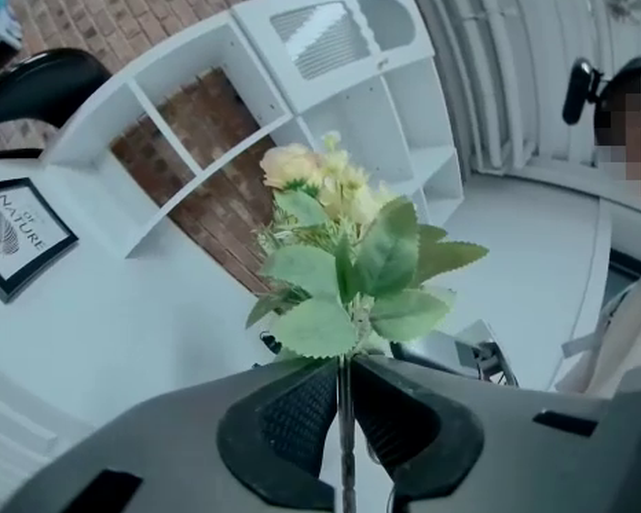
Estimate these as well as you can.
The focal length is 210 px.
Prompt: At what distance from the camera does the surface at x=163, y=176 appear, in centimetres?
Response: 56.6 centimetres

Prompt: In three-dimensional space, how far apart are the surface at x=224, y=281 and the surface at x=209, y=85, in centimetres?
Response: 68.7 centimetres

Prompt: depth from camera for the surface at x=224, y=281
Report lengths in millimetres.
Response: 771 millimetres

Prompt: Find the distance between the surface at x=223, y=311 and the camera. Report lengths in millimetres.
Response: 639 millimetres

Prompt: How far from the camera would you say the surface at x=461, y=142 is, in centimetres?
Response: 127.8 centimetres

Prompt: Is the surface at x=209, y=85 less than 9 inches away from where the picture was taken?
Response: no

